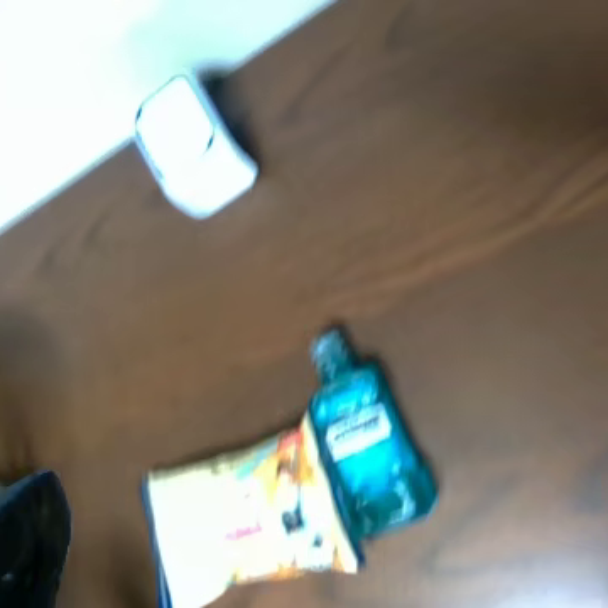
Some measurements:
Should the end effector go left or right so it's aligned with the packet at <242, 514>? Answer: left
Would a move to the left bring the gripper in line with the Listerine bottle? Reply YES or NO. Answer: NO
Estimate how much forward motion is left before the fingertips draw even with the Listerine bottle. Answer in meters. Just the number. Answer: 0.285
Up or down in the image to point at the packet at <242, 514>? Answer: down
